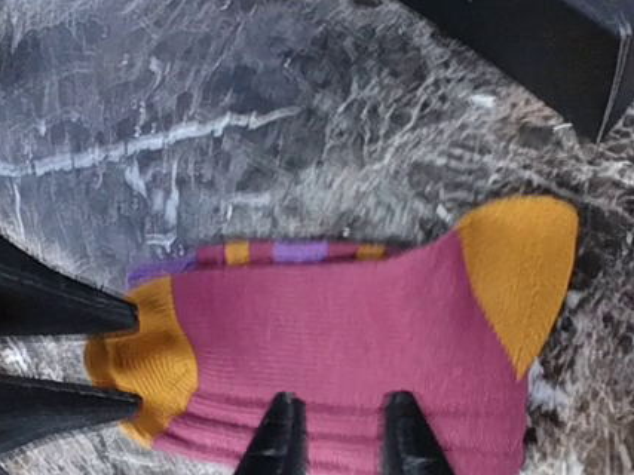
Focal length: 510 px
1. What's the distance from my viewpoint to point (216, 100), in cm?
Depth: 21.0 centimetres.
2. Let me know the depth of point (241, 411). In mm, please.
The depth is 173 millimetres.
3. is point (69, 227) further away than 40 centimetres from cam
no
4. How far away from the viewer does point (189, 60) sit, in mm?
It's 219 millimetres away.
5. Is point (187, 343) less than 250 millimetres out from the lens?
yes
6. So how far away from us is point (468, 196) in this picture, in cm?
Maybe 15.9 centimetres.
